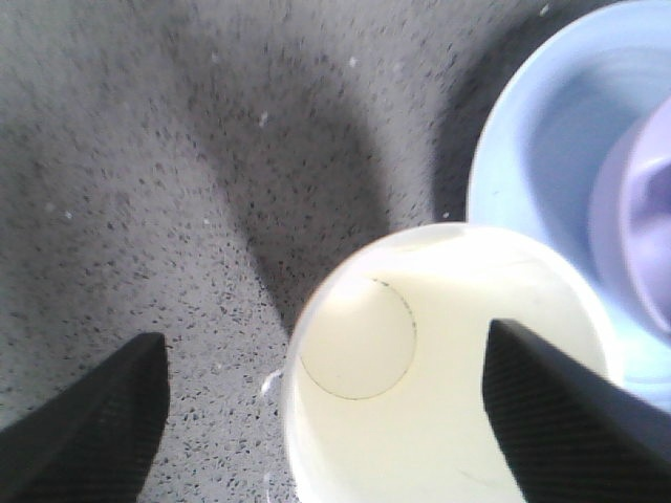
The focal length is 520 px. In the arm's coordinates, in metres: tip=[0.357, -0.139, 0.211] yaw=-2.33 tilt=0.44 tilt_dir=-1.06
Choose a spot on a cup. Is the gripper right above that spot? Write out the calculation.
Cup: at (385, 419)
Going straight down, the gripper lands at: (313, 341)
Offset right in the image ≈ 0.042 m
Offset up in the image ≈ -0.046 m
Image right, in the arm's axes = (cos(yaw), sin(yaw)) = (cos(-2.33), sin(-2.33)) = (-0.688, -0.725)
Image up, in the arm's axes = (-sin(yaw), cos(yaw)) = (0.725, -0.688)
Move = offset right × image right + offset up × image up = 0.042 × (-0.688, -0.725) + (-0.046) × (0.725, -0.688) = (-0.062, 0.001) m
New position = tip + move = (0.357, -0.139) + (-0.062, 0.001) = (0.295, -0.138) m
Length of the move = √((-0.062)² + 0.001²) = 0.062 m
Lined up (within 0.02 m)? 0.062 ≥ 0.02, so no
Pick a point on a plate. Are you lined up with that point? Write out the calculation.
Plate: at (600, 75)
Going straight down, the gripper lands at: (313, 341)
Offset right in the image ≈ 0.161 m
Offset up in the image ≈ 0.115 m
Image right, in the arm's axes = (cos(yaw), sin(yaw)) = (cos(-2.33), sin(-2.33)) = (-0.688, -0.725)
Image up, in the arm's axes = (-sin(yaw), cos(yaw)) = (0.725, -0.688)
Move = offset right × image right + offset up × image up = 0.161 × (-0.688, -0.725) + 0.115 × (0.725, -0.688) = (-0.027, -0.196) m
New position = tip + move = (0.357, -0.139) + (-0.027, -0.196) = (0.330, -0.335) m
Length of the move = √((-0.027)² + (-0.196)²) = 0.198 m
Lined up (within 0.02 m)? 0.198 ≥ 0.02, so no
